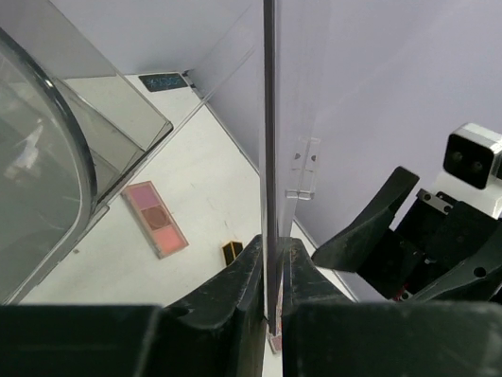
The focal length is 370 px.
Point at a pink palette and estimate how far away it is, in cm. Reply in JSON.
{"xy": [164, 234], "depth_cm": 48.5}
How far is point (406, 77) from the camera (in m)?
0.638
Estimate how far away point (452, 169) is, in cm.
30.4
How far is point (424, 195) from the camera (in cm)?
31.5
